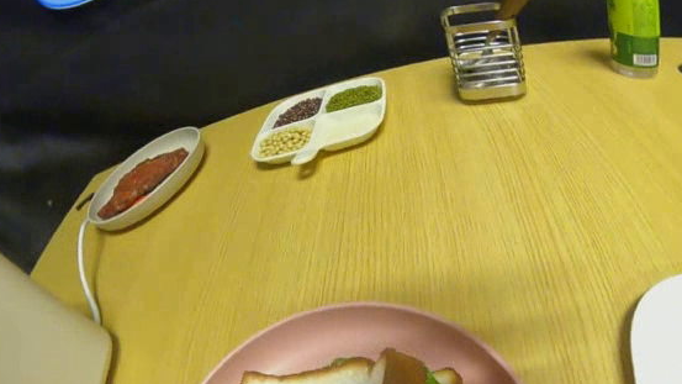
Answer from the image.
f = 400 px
* **the spot at pixel (651,109) or the spot at pixel (79,99) in front:** spot at pixel (651,109)
* **the spot at pixel (503,119) or the wooden desk seen at (524,193) in front:** wooden desk seen at (524,193)
* **the spot at pixel (139,273) distance from viewpoint (cm):** 39
* **proximity winner the spot at pixel (595,374) vs the spot at pixel (109,303):** spot at pixel (595,374)
* **Euclidean the spot at pixel (651,109)–the green-labelled bottle seen at (632,4) (cm):** 14
* **range the wooden desk seen at (524,193) to the spot at pixel (79,99) (cm):** 76
* **depth to the green-labelled bottle seen at (632,4) (cm):** 30
